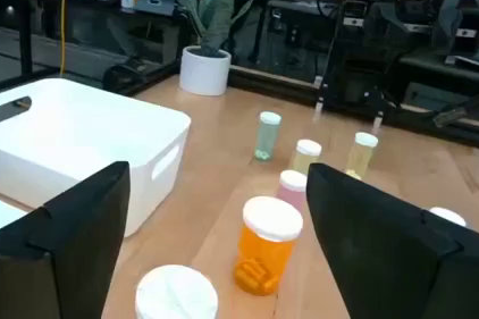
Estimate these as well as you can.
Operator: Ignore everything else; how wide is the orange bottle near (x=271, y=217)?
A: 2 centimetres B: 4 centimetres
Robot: B
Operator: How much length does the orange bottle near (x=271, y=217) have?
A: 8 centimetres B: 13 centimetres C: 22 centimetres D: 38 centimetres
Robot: A
